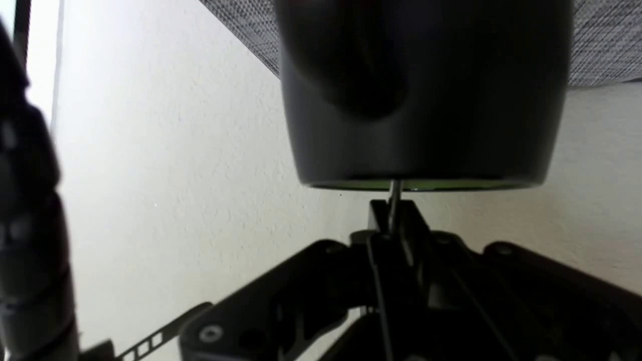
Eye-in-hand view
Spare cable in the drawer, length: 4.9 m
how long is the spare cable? 4.9 m
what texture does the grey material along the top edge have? fine woven crosshatch
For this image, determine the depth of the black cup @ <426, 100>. 96 mm.
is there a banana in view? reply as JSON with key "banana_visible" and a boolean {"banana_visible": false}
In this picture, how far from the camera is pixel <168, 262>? 449 mm.
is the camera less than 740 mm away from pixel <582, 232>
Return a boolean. True
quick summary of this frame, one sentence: A close-up wrist view of a dark cup at the tips of a black gripper, over a pale surface with a grey woven material at the top edge.
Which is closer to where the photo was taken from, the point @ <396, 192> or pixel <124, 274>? The point @ <396, 192>.
